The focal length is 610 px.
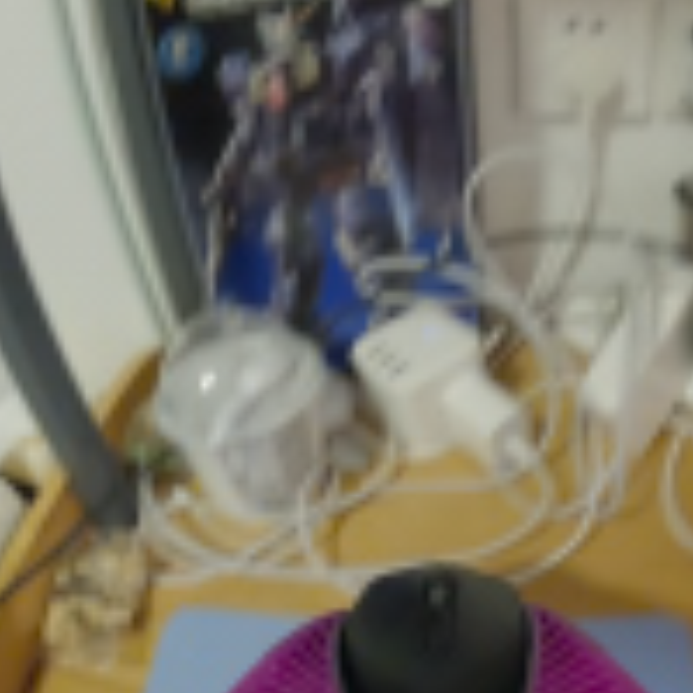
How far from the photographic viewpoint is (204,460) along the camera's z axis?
310 millimetres

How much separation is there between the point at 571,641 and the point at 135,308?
1.580ft

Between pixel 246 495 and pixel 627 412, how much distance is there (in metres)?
0.209

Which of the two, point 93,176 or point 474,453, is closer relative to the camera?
point 474,453

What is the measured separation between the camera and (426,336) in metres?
0.360

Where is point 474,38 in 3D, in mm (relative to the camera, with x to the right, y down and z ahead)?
(77, -203, 353)

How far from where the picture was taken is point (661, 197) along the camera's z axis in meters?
0.385

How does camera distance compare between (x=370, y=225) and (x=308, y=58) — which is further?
(x=370, y=225)

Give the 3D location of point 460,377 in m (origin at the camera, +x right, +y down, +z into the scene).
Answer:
(0.064, 0.017, 0.340)

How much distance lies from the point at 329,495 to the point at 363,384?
0.088 m

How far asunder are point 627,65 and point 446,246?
173 mm

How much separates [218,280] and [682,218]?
0.305m

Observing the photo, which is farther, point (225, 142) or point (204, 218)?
point (204, 218)

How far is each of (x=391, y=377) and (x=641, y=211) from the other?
0.225m

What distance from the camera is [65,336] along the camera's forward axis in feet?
1.856

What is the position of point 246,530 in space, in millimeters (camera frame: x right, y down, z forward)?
(-60, 105, 339)

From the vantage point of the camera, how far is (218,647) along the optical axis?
279mm

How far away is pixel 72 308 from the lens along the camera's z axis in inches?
21.37

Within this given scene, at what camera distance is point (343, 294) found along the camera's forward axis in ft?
1.281

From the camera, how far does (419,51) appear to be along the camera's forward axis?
297mm

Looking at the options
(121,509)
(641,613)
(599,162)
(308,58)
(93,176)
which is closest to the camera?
(641,613)

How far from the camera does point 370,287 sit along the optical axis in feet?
1.257

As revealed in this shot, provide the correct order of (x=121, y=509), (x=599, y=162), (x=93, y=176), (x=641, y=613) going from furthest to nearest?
(x=93, y=176) > (x=599, y=162) > (x=121, y=509) > (x=641, y=613)
